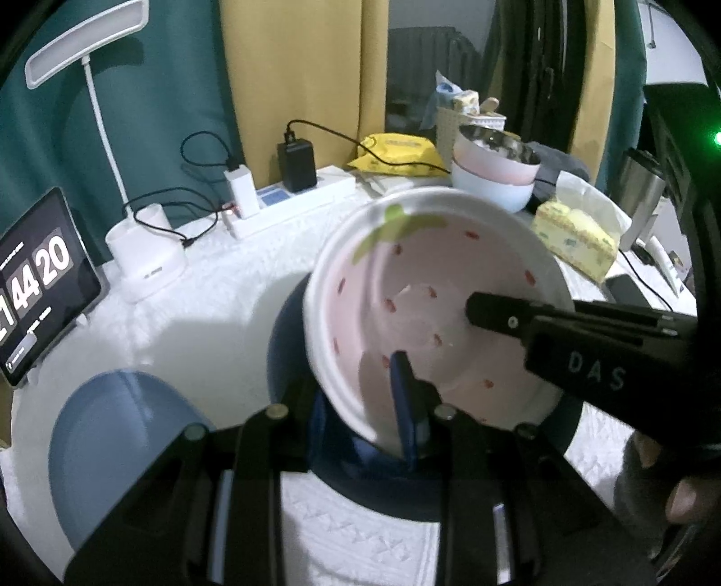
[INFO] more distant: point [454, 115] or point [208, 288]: point [454, 115]
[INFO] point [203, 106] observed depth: 272 mm
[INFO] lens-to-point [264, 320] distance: 241 mm
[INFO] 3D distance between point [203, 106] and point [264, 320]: 309 mm
